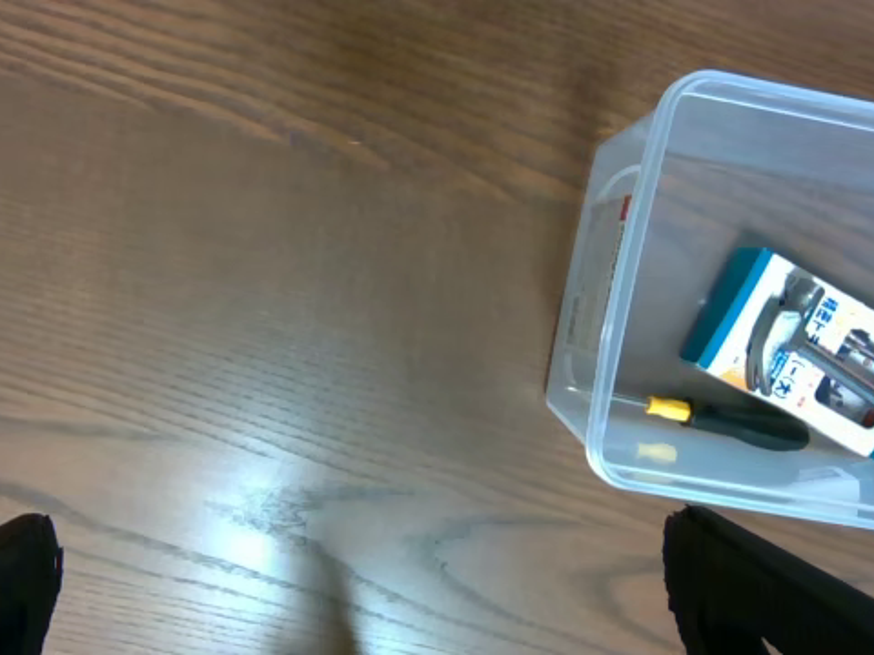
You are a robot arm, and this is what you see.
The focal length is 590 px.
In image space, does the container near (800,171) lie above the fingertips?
yes
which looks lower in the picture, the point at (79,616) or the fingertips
the point at (79,616)
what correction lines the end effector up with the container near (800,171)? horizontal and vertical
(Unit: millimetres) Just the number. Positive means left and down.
(-249, -2)
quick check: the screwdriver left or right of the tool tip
right
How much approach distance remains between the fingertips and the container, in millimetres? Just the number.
284
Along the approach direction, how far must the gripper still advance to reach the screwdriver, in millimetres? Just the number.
222
